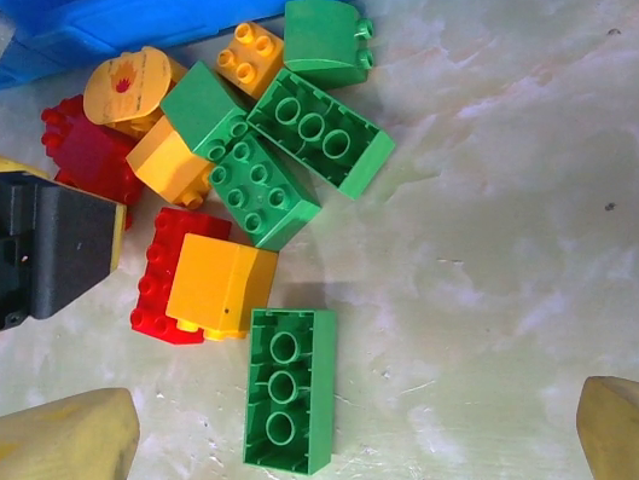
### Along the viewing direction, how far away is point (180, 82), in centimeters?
Approx. 23.6 cm.

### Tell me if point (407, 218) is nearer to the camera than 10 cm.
Nope.

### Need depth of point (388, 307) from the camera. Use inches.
Approx. 8.0 in.

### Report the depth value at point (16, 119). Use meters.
Approx. 0.350 m.

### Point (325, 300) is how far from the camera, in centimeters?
Approx. 21.7 cm.

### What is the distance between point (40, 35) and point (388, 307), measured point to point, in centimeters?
Approx. 23.4 cm.

